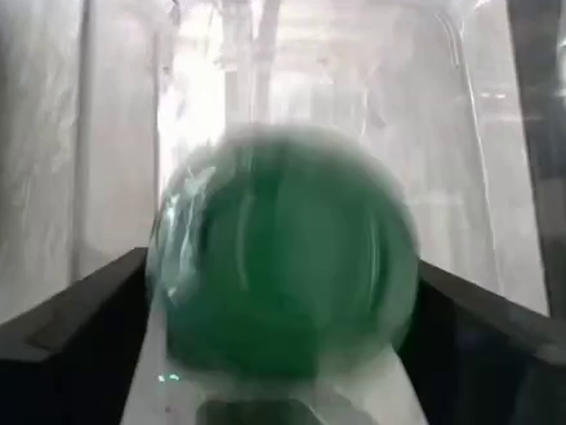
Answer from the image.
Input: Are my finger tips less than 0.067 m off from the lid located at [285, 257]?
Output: Yes
